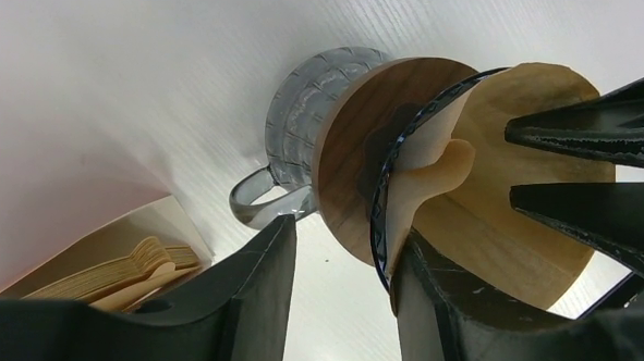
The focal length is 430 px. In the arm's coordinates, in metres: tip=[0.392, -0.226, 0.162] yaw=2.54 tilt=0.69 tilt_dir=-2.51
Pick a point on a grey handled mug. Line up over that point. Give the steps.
Grey handled mug: pixel (306, 96)
Where the gripper would land: (321, 203)
Offset right in the image: about 0.009 m, after correcting for the viewing angle (in raw pixels, the point is left of the landing spot)
Offset up in the image: about 0.041 m
Image right, in the arm's axes = (cos(yaw), sin(yaw)) = (cos(2.54), sin(2.54)) = (-0.824, 0.566)
Image up, in the arm's axes = (-sin(yaw), cos(yaw)) = (-0.566, -0.824)
Move = offset right * image right + offset up * image up = 0.009 * (-0.824, 0.566) + 0.041 * (-0.566, -0.824) = (-0.031, -0.029) m
Target = tip + move = (0.392, -0.226) + (-0.031, -0.029) = (0.361, -0.255) m
Distance to move = sqrt((-0.031)^2 + (-0.029)^2) = 0.042 m
Lined up already (within 0.02 m)? 0.042 >= 0.02, so no
